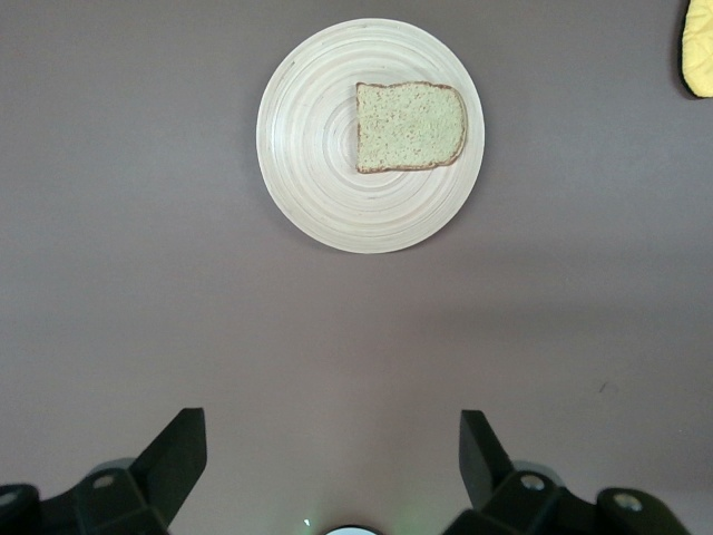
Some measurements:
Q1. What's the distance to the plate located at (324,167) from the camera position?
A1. Around 23.8 inches.

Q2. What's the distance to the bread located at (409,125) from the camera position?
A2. Around 22.4 inches.

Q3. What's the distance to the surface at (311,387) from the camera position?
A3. Around 26.3 inches.

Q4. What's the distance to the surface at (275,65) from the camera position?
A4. Around 23.7 inches.

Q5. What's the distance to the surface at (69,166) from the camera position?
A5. Around 24.8 inches.

